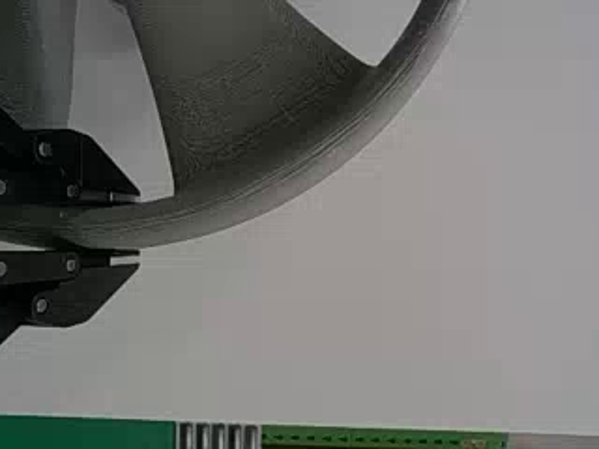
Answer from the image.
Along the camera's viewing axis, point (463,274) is 296 mm out.
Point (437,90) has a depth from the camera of 287 mm.
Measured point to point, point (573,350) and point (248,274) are 254 mm apart.
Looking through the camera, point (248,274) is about 290 mm away.
